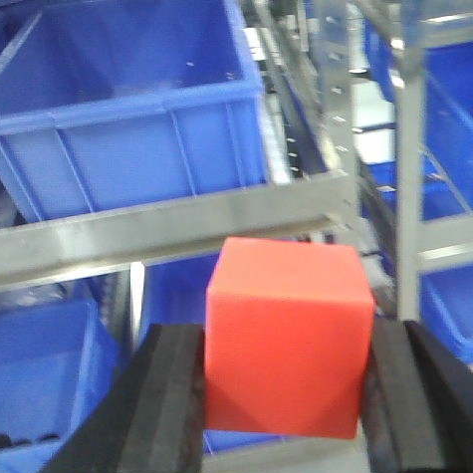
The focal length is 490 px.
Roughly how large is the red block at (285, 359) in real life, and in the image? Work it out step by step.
Actual span ≈ 4.6 cm
Edges: (280, 434), (295, 241)
Span in pixels = √((295 − 280)² + (434 − 241)²) = 194 px
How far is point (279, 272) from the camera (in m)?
0.109
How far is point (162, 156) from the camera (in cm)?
63.4
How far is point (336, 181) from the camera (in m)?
0.676
